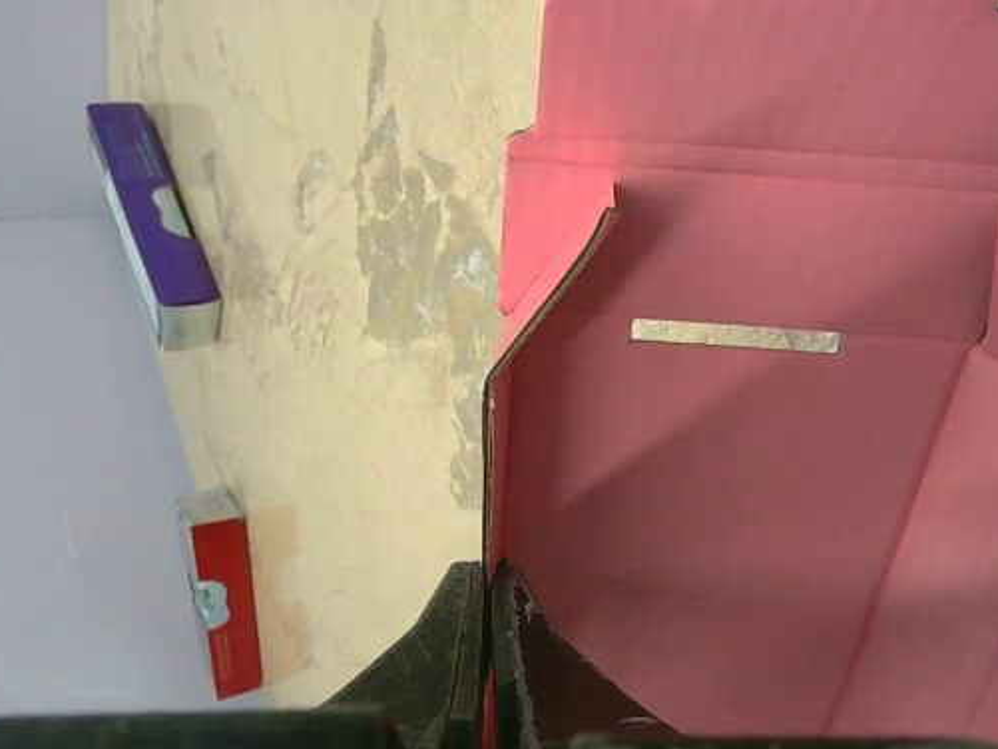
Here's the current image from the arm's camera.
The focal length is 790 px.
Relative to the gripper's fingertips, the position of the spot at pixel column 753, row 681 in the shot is lower.
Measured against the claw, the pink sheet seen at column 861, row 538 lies right.
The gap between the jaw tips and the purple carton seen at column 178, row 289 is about 44 centimetres.
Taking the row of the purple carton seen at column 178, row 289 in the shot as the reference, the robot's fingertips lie below it.
